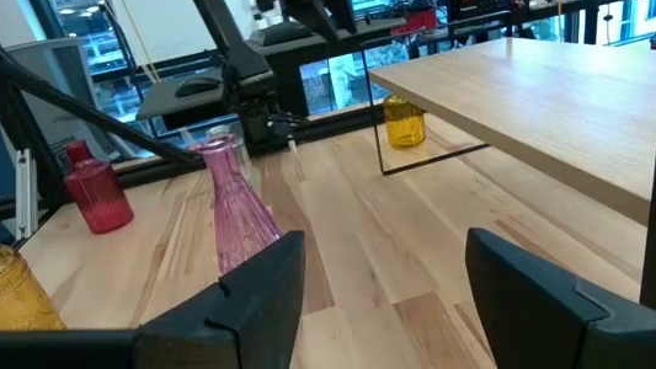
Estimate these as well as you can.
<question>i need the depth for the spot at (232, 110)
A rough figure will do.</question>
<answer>71 centimetres</answer>
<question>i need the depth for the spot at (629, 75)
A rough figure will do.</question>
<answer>27 centimetres</answer>
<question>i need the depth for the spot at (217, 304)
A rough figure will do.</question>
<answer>7 centimetres</answer>
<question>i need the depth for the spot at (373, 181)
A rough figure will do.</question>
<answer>55 centimetres</answer>
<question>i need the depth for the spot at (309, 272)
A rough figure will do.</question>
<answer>39 centimetres</answer>
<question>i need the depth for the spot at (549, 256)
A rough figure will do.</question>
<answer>34 centimetres</answer>
